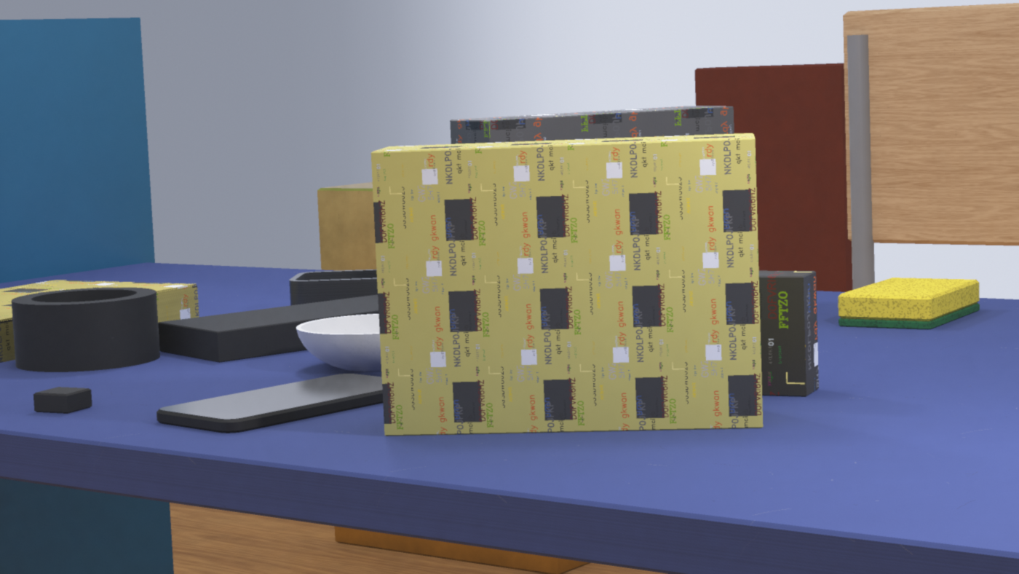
If I'm looking through this camera, how far away is the sponge at pixel (908, 303)?
Answer: around 150.1 cm
If I'm looking through this camera, how far away is the box at pixel (568, 285)?
Answer: around 114.5 cm
If I'm looking through this camera, how far away is the block at pixel (62, 400)?
Answer: around 128.6 cm
If I'm looking through this camera, how far away is pixel (561, 350)?
Answer: around 115.0 cm
If I'm looking through this camera, how far away is pixel (19, 343)?
Answer: around 148.4 cm
